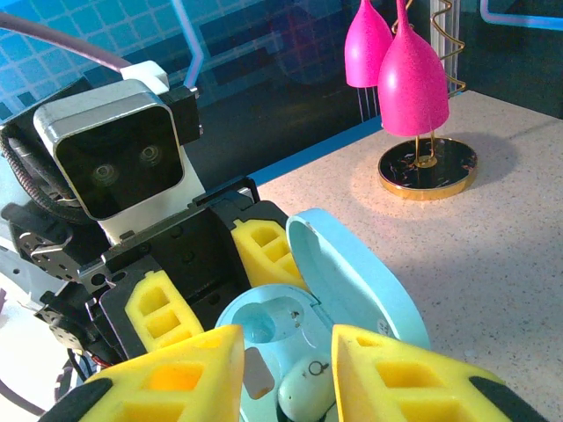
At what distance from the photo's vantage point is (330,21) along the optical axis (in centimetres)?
64.9

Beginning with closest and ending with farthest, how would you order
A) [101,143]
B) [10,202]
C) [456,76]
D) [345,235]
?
[345,235] < [101,143] < [10,202] < [456,76]

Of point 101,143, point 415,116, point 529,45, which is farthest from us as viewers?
point 529,45

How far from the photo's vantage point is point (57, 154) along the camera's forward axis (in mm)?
110

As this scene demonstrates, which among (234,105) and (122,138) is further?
(234,105)

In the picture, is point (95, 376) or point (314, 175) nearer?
point (95, 376)

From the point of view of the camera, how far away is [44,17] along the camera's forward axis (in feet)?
1.651

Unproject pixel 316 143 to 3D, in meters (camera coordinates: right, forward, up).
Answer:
(0.076, 0.782, 0.161)

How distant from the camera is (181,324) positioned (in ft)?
0.403

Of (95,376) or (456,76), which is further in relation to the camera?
(456,76)

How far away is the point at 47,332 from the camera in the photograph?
0.553m

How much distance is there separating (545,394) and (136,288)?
0.368 metres

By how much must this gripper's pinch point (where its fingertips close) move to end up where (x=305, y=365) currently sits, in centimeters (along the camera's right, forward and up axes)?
(0.5, 0.8, -1.0)

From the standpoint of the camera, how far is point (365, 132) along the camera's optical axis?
75.0cm

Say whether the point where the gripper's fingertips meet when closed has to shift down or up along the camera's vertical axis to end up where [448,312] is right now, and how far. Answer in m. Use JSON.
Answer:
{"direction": "down", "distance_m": 0.077}

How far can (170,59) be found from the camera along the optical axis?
0.589 metres

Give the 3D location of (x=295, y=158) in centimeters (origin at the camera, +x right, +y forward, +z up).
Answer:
(2.7, 74.8, 12.1)

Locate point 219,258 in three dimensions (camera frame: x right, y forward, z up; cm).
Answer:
(-3.3, 17.9, -2.3)

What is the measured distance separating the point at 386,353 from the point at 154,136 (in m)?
0.107

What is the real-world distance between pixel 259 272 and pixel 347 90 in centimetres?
67.6

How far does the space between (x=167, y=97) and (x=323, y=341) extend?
112 millimetres

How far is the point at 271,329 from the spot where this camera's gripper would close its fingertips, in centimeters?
2.7

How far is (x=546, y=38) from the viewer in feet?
1.846

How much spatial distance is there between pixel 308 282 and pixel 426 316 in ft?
1.057

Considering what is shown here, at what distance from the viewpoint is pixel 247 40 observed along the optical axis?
0.616 metres

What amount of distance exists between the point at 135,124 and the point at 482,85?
80.6 centimetres

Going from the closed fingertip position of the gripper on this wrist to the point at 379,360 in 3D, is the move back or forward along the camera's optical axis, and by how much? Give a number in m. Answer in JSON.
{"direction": "back", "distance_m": 0.023}
